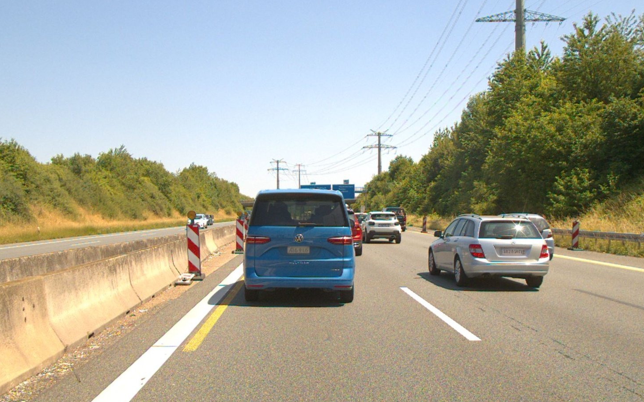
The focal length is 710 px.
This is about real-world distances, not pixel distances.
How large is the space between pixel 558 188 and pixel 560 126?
167 inches

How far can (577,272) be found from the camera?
59.9 ft

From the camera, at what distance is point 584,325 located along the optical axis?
974 cm

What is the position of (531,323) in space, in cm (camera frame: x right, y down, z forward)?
(290, 162, 989)

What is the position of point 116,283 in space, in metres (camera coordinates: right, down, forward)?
(-3.02, 1.16, 10.46)

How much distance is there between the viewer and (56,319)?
7.65 m

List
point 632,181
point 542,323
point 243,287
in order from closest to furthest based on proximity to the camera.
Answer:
1. point 542,323
2. point 243,287
3. point 632,181

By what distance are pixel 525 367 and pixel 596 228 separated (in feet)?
90.6

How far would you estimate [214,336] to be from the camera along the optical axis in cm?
878

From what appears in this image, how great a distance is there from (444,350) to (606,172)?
1513 inches

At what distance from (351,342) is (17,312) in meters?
3.71

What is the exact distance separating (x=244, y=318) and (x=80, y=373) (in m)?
3.74

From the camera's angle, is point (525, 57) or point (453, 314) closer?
point (453, 314)

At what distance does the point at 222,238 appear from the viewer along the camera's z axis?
106 feet

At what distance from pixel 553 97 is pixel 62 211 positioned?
173 ft

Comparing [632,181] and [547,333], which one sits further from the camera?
[632,181]

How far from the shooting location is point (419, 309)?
11302 mm

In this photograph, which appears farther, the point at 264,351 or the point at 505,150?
the point at 505,150

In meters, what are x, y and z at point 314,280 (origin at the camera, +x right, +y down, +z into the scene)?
(-0.12, 1.21, 11.38)

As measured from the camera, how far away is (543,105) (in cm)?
5214

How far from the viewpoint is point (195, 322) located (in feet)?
32.2

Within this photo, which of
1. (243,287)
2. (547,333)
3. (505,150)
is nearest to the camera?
(547,333)

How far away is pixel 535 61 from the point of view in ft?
225
